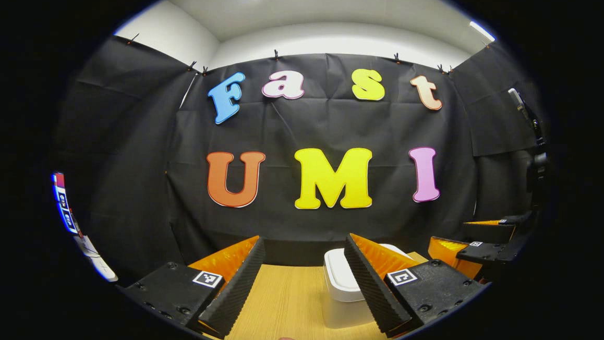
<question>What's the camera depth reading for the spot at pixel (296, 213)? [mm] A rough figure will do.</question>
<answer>662 millimeters</answer>
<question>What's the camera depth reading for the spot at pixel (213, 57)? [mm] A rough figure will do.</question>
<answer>930 millimeters</answer>
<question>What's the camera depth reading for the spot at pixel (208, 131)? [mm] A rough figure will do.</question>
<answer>787 millimeters</answer>
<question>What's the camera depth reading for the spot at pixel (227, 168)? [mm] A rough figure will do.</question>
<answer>726 millimeters</answer>
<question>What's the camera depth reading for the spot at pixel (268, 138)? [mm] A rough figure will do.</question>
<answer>747 millimeters</answer>
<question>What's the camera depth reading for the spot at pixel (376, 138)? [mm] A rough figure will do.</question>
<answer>708 millimeters</answer>
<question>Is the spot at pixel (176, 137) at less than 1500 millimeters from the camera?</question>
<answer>yes</answer>
